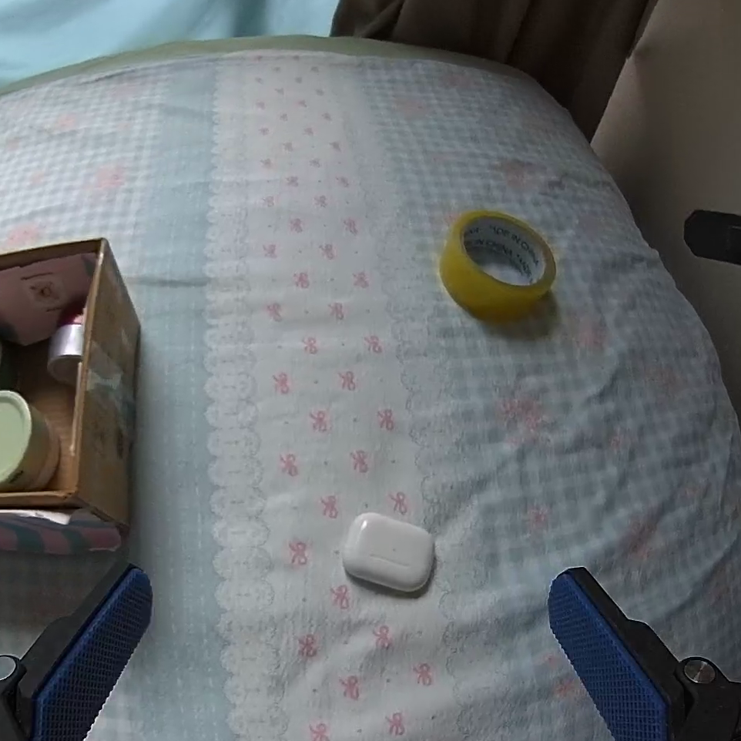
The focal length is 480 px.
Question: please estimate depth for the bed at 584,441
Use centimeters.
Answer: 34.4

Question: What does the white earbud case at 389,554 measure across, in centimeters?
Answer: 6.0

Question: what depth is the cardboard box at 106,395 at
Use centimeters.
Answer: 25.4

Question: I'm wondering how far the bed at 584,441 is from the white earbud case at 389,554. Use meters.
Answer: 0.183

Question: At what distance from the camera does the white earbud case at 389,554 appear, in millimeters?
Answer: 291

